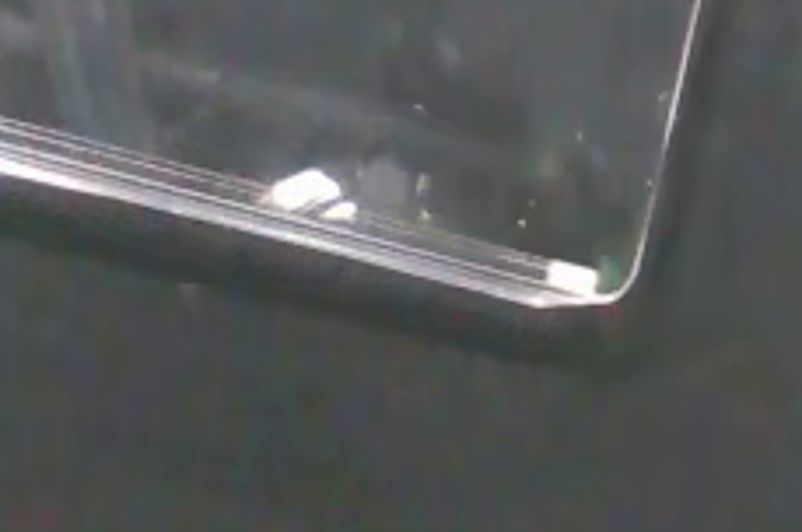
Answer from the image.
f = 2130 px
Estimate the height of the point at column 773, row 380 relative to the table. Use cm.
0.0 centimetres

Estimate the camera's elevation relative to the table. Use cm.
29.6 centimetres

